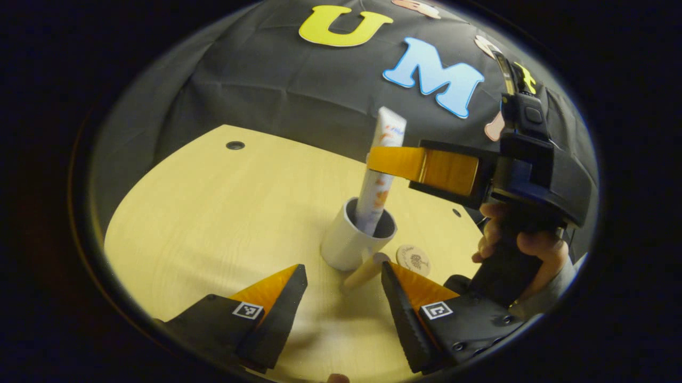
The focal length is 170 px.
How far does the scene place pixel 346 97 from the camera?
19.12 inches

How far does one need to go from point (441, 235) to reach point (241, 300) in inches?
21.14

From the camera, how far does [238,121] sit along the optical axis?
1.680ft

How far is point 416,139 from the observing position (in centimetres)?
59.8

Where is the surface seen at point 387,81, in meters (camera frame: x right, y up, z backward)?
(0.153, 0.444, -0.440)

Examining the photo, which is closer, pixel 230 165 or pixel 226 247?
pixel 226 247

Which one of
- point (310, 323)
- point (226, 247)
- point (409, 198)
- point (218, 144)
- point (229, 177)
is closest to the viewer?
point (310, 323)

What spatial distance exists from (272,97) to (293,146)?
0.228 metres

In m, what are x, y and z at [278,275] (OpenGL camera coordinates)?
(-0.051, -0.071, -0.116)

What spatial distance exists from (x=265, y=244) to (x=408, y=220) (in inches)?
14.93

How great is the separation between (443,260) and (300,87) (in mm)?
739

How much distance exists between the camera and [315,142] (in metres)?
0.599

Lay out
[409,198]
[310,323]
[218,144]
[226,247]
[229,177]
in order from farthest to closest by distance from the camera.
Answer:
[409,198] > [218,144] > [229,177] > [226,247] > [310,323]

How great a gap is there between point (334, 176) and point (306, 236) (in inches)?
10.02

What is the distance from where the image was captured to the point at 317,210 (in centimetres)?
35.3

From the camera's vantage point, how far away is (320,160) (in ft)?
1.766

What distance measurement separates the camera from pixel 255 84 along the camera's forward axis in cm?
41.8

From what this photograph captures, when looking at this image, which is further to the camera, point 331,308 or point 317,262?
point 317,262

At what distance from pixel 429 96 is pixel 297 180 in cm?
57.3

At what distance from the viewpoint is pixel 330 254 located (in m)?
0.244

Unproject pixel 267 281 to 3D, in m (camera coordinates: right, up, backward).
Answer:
(-0.056, -0.072, -0.105)

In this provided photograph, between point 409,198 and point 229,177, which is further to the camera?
point 409,198

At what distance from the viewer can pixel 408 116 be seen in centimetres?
52.8
